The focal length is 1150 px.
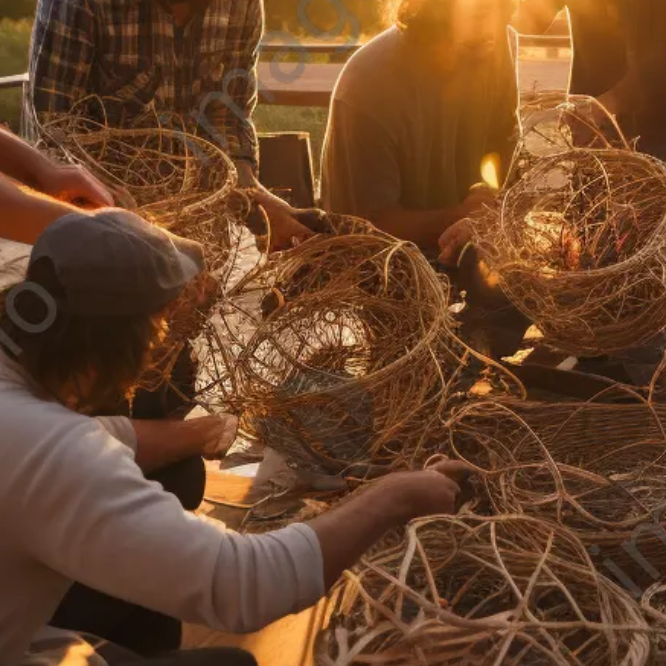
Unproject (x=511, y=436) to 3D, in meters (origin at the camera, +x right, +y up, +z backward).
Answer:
(0.42, -0.25, -2.71)

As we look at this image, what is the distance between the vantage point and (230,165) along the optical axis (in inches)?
96.1

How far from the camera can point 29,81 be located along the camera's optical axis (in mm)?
2690

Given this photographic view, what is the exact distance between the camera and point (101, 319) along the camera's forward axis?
143cm

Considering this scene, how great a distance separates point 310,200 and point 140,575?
3714 millimetres

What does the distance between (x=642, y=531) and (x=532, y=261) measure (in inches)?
29.7

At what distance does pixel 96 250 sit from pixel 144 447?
0.80 meters

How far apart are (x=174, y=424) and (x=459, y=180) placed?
1352 mm

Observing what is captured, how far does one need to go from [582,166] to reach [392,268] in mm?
691

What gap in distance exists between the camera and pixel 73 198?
2.13 metres

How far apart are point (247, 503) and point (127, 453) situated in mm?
1443

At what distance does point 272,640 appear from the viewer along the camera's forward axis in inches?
90.8

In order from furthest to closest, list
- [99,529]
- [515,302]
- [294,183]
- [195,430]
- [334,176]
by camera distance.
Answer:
[294,183] → [334,176] → [515,302] → [195,430] → [99,529]

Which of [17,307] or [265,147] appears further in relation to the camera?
[265,147]

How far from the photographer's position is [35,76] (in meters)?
2.64

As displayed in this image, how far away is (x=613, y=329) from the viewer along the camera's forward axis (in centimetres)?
250

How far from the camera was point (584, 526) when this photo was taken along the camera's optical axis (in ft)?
7.64

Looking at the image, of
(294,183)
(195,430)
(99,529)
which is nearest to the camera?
(99,529)

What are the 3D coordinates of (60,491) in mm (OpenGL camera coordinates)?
(-309, -182, -1382)

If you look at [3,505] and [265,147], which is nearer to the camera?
[3,505]

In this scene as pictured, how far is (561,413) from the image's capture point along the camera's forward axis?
288cm

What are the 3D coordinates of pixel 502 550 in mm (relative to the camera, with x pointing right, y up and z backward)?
(302, -388, -2035)

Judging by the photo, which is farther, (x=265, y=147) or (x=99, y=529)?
(x=265, y=147)
